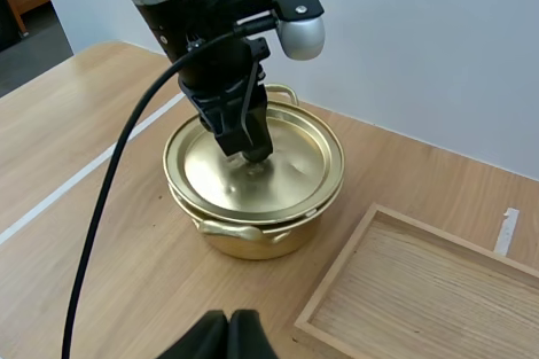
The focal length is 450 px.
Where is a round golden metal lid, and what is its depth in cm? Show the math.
Position in the image: (279, 189)
Edge pixels: (170, 184), (341, 147)
Apparent size = √((341 − 170)² + (184 − 147)²) = 175 px
True size ≈ 16.5 cm
Distance = focal length × true size / apparent size = 450 × 16.5 / 175 = 42.4 cm
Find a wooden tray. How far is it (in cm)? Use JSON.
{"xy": [518, 358], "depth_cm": 35.7}
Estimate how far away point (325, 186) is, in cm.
40.2
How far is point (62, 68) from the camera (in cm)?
68.1
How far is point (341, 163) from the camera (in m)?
0.42
